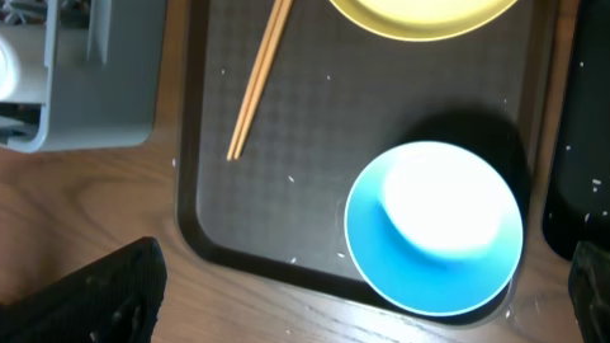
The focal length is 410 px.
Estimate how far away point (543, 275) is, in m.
0.30
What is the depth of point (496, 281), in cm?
27.2
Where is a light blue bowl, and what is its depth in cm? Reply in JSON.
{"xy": [434, 286], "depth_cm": 30.3}
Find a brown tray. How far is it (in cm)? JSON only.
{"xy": [367, 93], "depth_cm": 33.4}
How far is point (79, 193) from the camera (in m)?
0.43
